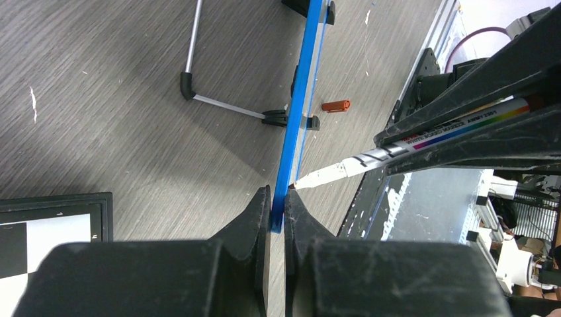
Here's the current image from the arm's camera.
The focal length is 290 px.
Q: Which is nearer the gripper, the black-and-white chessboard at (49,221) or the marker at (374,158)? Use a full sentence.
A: The hand is nearer to either the marker at (374,158) or the black-and-white chessboard at (49,221), and that one is the marker.
